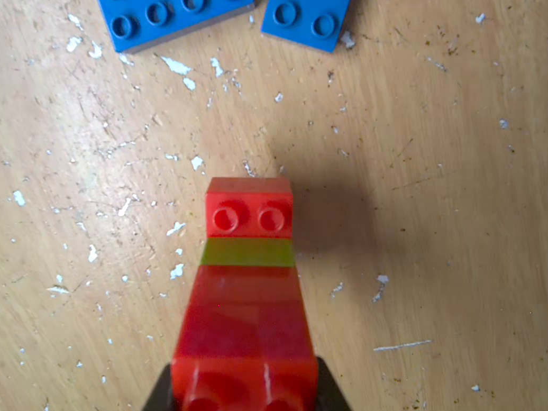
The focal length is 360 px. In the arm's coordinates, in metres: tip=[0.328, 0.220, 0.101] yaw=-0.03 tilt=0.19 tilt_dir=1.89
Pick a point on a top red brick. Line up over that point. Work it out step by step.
Top red brick: at (244, 391)
Where the gripper would land: (234, 381)
Error right in the picture ≈ 0.004 m
Error up in the picture ≈ 0.016 m, ignoring height (the point only appears below the landing spot because of the viewpoint)
Picture right, in the arm's axes = (cos(yaw), sin(yaw)) = (cos(-0.03), sin(-0.03)) = (1.000, -0.030)
Picture up, in the arm's axes = (-sin(yaw), cos(yaw)) = (0.030, 1.000)
Move = error right × picture right + error up × picture up = 0.004 × (1.000, -0.030) + 0.016 × (0.030, 1.000) = (0.004, 0.016) m
Target = tip + move = (0.328, 0.220) + (0.004, 0.016) = (0.332, 0.236) m
Distance to move = √(0.004² + 0.016²) = 0.016 m
Already lined up (within 0.02 m)? 0.016 < 0.02, so yes
